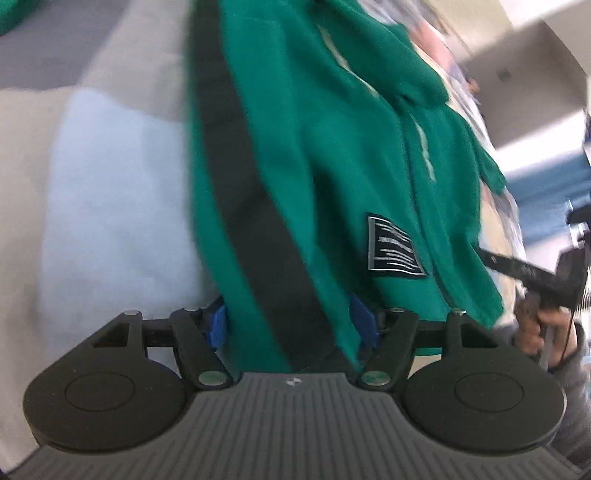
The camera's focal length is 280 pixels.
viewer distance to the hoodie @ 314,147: 19 cm
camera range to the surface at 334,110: 23 cm
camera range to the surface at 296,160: 18 cm
